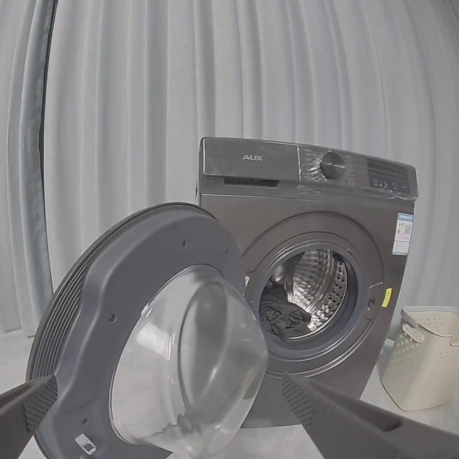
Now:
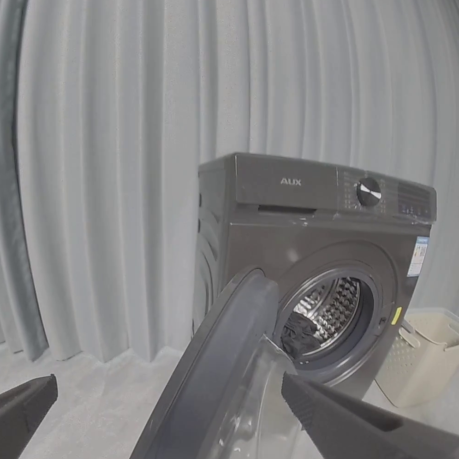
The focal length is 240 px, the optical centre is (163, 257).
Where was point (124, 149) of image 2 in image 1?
[132, 153]
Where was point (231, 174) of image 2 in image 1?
[201, 154]
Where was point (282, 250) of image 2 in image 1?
[250, 219]
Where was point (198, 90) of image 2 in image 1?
[195, 100]
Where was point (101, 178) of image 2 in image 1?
[112, 178]
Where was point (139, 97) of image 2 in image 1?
[144, 108]
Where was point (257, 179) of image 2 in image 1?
[221, 157]
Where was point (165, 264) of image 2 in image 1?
hidden
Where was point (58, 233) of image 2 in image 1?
[74, 226]
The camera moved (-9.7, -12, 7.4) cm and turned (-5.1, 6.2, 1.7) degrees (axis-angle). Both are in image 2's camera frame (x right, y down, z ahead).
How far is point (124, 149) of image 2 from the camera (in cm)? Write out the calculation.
In image 1: (132, 153)
Lens distortion: too large to triangulate
Depth by eye ≈ 76.4 cm
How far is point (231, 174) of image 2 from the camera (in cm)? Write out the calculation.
In image 1: (201, 154)
Lens distortion: too large to triangulate
Depth by eye ≈ 39.3 cm
